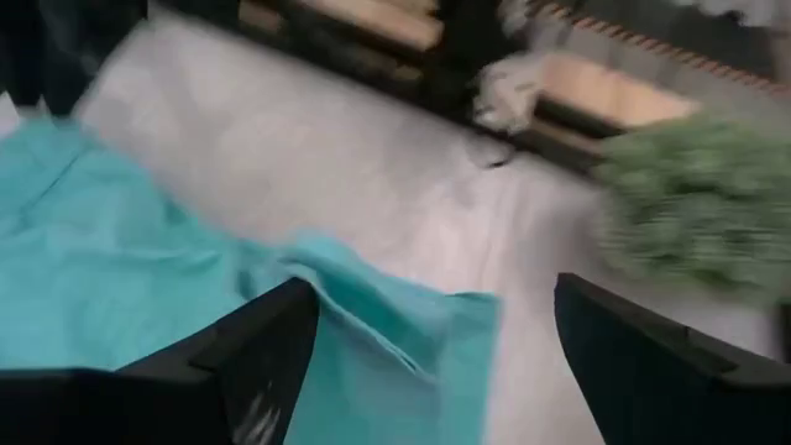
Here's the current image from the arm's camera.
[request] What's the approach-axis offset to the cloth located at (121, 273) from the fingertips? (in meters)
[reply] 0.169
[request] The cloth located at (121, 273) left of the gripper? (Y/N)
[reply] Y
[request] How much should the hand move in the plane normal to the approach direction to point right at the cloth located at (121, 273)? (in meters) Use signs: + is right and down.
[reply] -0.218, 0.084
